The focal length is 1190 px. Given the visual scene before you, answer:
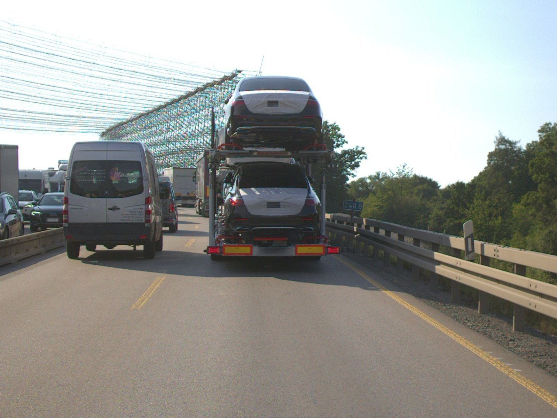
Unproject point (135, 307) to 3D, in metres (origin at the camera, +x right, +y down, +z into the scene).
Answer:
(-1.88, 1.30, 15.80)

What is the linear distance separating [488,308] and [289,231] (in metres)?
6.85

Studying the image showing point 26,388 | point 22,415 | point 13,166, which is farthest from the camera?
point 13,166

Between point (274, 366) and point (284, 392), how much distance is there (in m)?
1.45

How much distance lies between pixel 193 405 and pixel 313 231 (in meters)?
13.7

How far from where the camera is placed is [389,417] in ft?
27.4

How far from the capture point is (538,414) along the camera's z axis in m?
8.40

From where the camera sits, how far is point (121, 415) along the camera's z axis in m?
8.21

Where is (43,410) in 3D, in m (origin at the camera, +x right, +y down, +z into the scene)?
(-1.65, 1.41, 8.41)

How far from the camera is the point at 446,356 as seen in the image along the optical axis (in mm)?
11413

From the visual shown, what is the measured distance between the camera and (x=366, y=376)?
397 inches

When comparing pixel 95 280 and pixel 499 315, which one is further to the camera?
pixel 95 280

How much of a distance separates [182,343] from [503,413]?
447 centimetres

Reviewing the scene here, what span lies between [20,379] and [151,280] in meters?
10.9

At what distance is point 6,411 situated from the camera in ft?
27.2

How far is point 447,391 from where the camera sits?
928 centimetres

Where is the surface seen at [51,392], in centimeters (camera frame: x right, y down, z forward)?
(-173, 139, 914)

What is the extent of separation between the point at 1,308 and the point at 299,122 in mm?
8141

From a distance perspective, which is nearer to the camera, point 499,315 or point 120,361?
point 120,361

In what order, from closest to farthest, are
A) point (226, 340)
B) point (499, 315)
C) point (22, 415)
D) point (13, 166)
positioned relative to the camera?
point (22, 415)
point (226, 340)
point (499, 315)
point (13, 166)

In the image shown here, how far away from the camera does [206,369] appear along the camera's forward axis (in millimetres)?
10402

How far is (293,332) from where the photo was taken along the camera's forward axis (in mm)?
13254

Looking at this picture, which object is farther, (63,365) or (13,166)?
(13,166)
